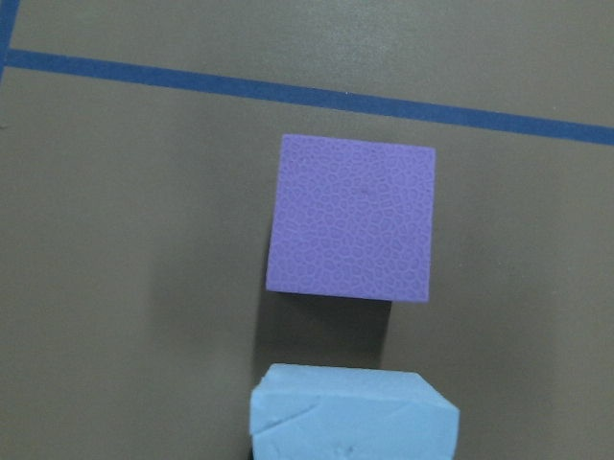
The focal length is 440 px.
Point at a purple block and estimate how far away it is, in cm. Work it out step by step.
Pixel: (352, 217)
Edge pixels: (273, 212), (432, 225)
Size in pixels = √((432 - 273)² + (225 - 212)²) = 160 px
Actual size ≈ 6.1 cm
Distance = focal length × actual size / size in pixels = 440 × 6.1 / 160 = 16.8 cm
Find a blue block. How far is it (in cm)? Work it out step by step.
Pixel: (352, 415)
Edge pixels: (249, 412), (459, 412)
Size in pixels = 459 - 249 = 210 px
Actual size ≈ 6.2 cm
Distance = focal length × actual size / size in pixels = 440 × 6.2 / 210 = 13.0 cm
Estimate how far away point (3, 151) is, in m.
0.227
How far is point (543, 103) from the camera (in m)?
0.241
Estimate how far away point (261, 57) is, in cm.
23.9
